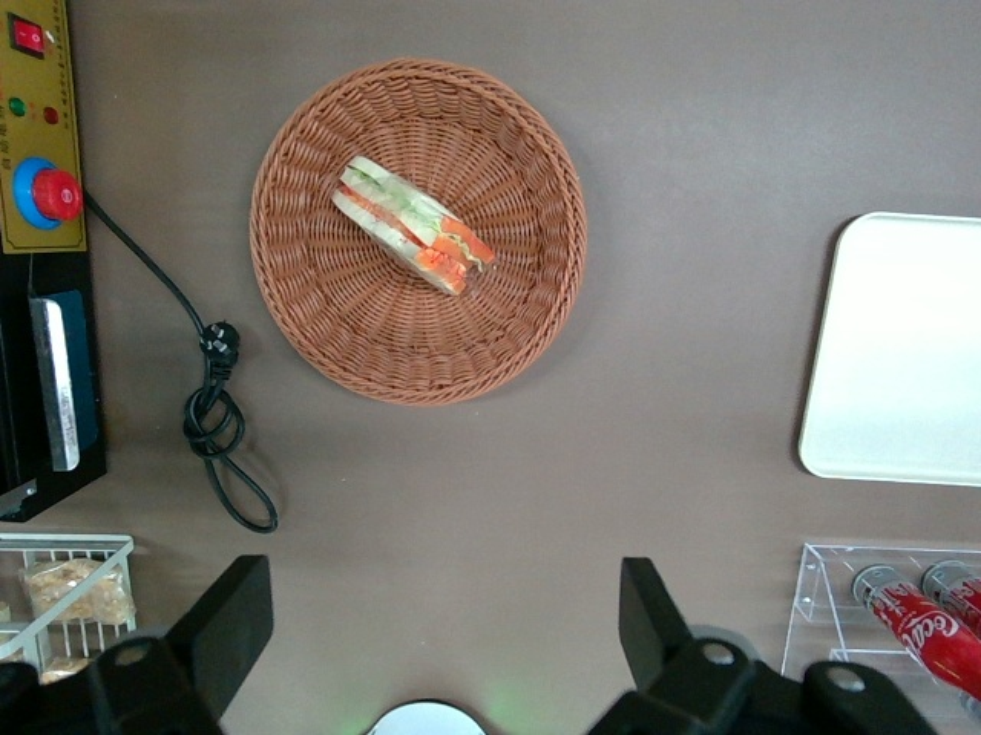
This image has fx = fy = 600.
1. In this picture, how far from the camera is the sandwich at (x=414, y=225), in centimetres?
About 44.9 centimetres.
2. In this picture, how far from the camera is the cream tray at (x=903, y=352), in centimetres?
About 58.7 centimetres.
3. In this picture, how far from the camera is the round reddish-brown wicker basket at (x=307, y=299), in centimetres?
About 55.6 centimetres.
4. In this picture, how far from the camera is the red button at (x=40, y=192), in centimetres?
About 48.3 centimetres.
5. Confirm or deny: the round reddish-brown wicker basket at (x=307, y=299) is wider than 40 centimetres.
No.
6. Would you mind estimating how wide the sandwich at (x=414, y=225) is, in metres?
About 0.052 metres.
